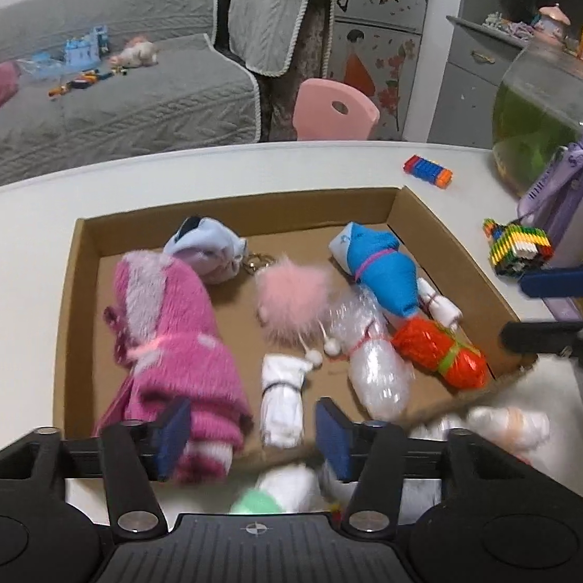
Prompt: If a cord tied at the lens exactly reached the magenta knitted toy, would it be too short for the fishbowl?
A. no B. yes
Response: B

Prompt: If an ultrasonic sensor beside the lens pinged both, which echo would return last: the fishbowl or the magenta knitted toy?
A. the magenta knitted toy B. the fishbowl
Response: B

Prompt: From the camera's angle, does the pale pink plush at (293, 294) head right if it's pushed away from the magenta knitted toy?
A. yes B. no
Response: A

Prompt: Would the pale pink plush have to shift right in the image to move horizontally toward the magenta knitted toy?
A. no B. yes
Response: A

Prompt: Suppose a robot must pull the fishbowl, not push it, so it ends up further off-centre in the image. Which side of the fishbowl should the gripper hold, left or right?
A. left B. right
Response: B

Prompt: Should someone behind the camera, looking the same way, grab the fishbowl with their right or left hand if they want to reach across their body?
A. right B. left
Response: B

